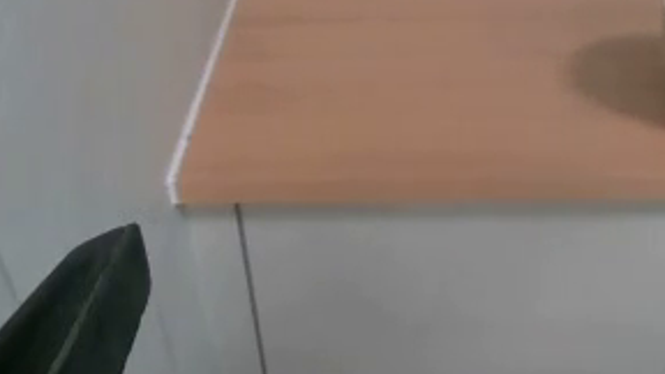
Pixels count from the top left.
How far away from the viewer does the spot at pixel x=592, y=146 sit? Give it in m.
Looks like 0.435 metres.
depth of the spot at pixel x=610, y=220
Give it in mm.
About 423 millimetres.
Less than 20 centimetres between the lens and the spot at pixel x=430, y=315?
No
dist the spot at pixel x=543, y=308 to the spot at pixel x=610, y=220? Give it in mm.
About 75 millimetres apart.
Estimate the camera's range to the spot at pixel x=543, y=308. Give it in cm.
It's roughly 46.4 centimetres from the lens.
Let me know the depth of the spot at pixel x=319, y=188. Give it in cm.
41.7 centimetres.
